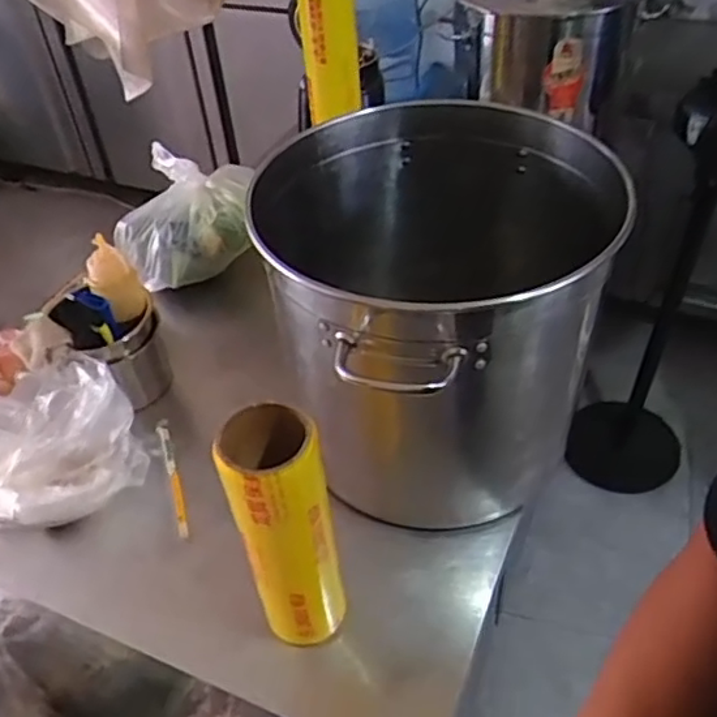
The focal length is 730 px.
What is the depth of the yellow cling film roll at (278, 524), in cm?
73.7
